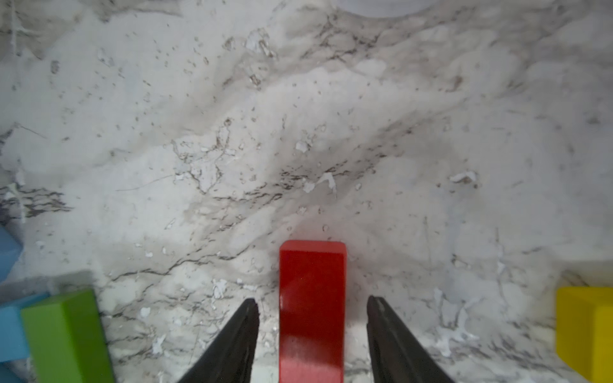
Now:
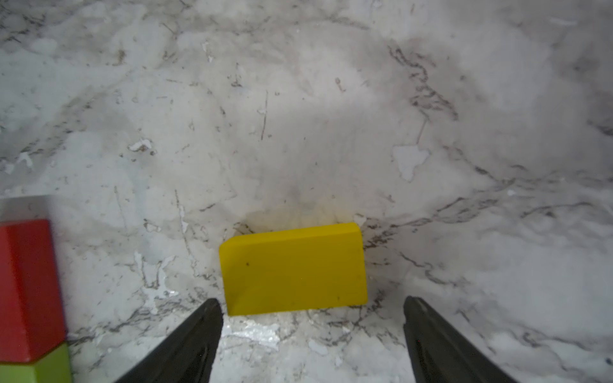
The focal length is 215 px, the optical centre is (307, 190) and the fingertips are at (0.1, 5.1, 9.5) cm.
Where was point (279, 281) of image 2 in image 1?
out of view
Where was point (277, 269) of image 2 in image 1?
out of view
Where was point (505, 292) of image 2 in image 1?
out of view
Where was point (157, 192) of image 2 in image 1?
[473, 228]
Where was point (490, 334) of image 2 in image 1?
out of view
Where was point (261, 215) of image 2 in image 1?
[600, 266]
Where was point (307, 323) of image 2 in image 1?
out of view
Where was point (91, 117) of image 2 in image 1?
[410, 143]
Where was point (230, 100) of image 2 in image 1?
[583, 138]
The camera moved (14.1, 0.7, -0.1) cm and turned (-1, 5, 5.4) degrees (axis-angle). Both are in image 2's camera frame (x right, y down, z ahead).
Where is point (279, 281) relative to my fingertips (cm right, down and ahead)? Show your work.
Same point in image 1: out of view, so can't triangulate
Depth ~ 9.1 cm
Right of the camera ~ -1.2 cm
Down from the camera ~ 3.6 cm
From the fingertips = (right, down, depth) - fingertips = (-1.2, 3.6, 9.1) - (0.1, 5.1, 9.5) = (-1.3, -1.5, -0.4) cm
Between the fingers? maybe
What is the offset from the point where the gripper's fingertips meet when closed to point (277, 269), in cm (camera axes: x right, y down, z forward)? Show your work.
Same point in image 1: out of view, so can't triangulate
Depth ~ 9.1 cm
Right of the camera ~ -1.3 cm
Down from the camera ~ 3.1 cm
From the fingertips = (right, down, depth) - fingertips = (-1.3, 3.1, 9.1) - (0.1, 5.1, 9.5) = (-1.4, -2.0, -0.4) cm
Between the fingers? no
